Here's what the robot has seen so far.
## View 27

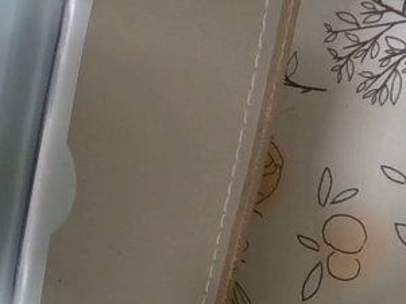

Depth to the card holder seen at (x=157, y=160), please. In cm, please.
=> 10.6
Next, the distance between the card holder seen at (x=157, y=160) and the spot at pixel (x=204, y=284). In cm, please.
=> 2.7
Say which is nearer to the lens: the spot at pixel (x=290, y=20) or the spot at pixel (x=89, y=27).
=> spot at pixel (x=290, y=20)
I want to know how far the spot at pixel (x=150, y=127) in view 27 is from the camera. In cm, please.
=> 10.8
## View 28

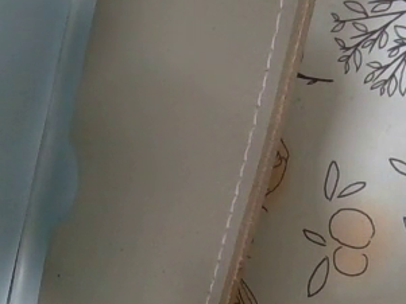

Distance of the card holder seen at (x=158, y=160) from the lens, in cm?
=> 10.3
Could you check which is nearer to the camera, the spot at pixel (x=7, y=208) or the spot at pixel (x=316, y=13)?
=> spot at pixel (x=316, y=13)
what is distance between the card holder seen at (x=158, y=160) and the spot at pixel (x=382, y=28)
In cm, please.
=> 4.9
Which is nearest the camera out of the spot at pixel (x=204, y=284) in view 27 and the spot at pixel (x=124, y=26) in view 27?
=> spot at pixel (x=204, y=284) in view 27
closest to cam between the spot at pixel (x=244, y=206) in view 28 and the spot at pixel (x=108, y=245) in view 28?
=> spot at pixel (x=244, y=206) in view 28
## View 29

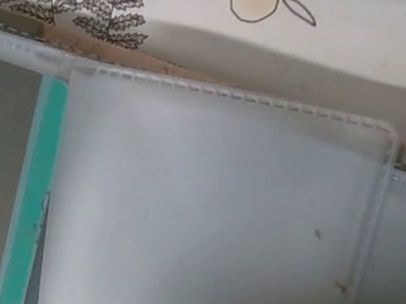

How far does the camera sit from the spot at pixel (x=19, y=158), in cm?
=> 9.4
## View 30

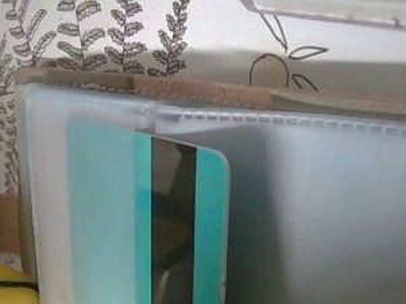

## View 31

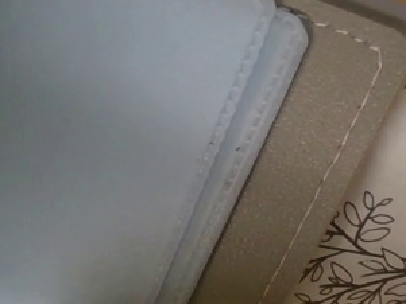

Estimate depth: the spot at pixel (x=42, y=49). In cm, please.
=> 8.9
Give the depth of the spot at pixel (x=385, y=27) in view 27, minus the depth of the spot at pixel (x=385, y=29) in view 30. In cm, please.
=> 2.9
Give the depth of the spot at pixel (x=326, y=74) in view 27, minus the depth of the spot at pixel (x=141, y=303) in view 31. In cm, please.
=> 2.4
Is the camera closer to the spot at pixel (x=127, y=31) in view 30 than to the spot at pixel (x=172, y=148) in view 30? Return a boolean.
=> False
